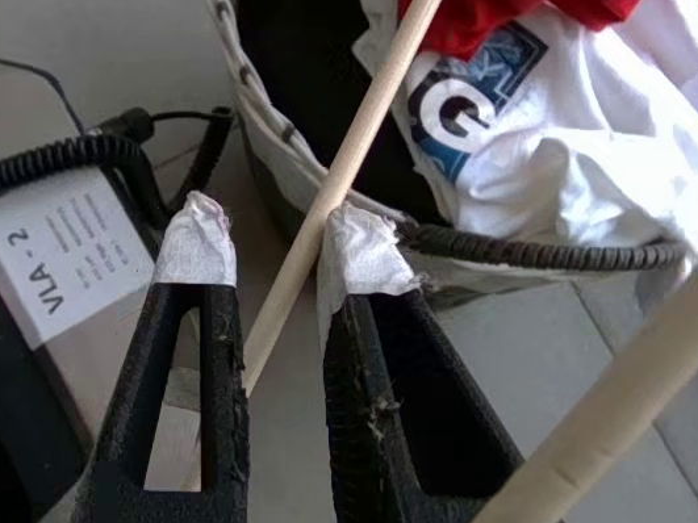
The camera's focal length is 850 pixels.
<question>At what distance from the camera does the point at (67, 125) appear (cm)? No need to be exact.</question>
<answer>56cm</answer>
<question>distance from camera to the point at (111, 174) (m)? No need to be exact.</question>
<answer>0.57m</answer>
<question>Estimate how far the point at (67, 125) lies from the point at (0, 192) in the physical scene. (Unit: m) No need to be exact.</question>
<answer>0.06m</answer>
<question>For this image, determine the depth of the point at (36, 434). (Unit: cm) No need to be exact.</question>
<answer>54cm</answer>
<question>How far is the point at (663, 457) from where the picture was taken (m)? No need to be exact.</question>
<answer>0.86m</answer>
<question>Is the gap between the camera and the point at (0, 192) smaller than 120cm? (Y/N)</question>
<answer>Y</answer>
